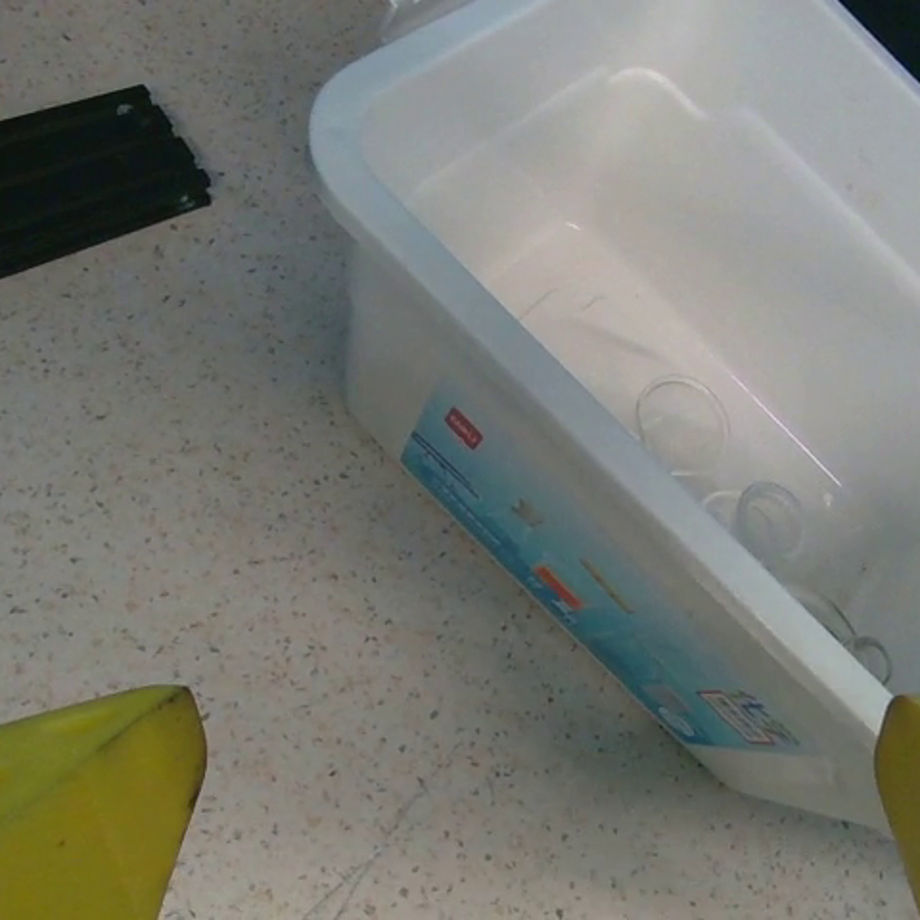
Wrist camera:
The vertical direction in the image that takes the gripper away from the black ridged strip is down.
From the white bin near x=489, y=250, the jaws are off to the right as seen in the photo.
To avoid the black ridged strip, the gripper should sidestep right.
